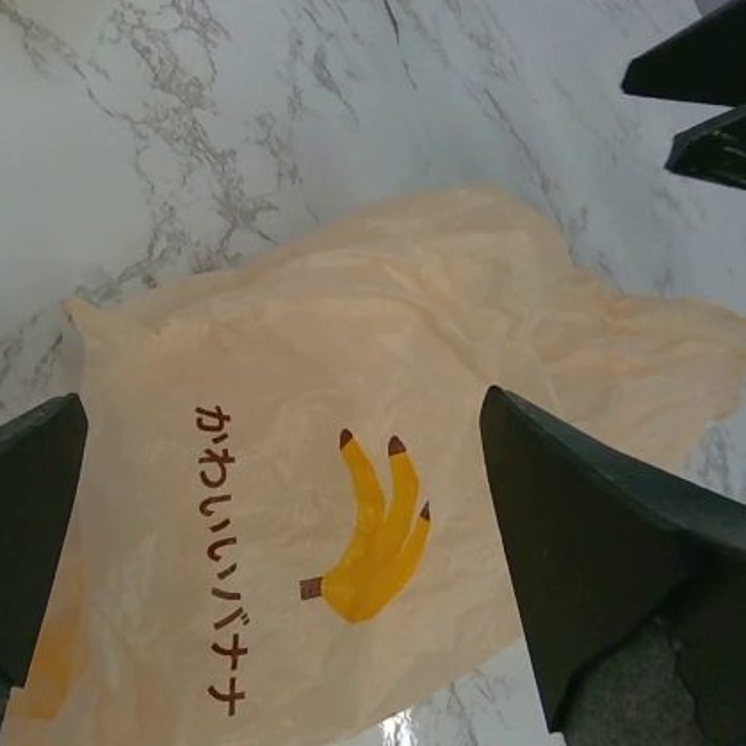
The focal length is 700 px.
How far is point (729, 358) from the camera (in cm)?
37.1
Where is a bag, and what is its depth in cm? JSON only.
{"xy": [282, 572], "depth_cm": 19.3}
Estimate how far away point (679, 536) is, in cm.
7.2
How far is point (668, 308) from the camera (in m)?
0.367
